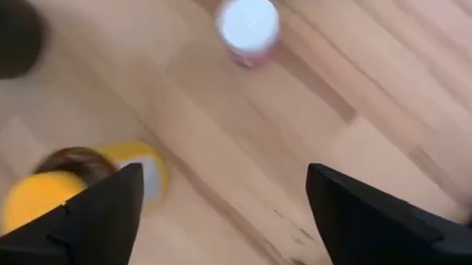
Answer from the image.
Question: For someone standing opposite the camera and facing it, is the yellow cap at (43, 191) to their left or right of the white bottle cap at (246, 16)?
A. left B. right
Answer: B

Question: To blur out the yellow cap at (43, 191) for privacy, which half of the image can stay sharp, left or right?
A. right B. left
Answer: A

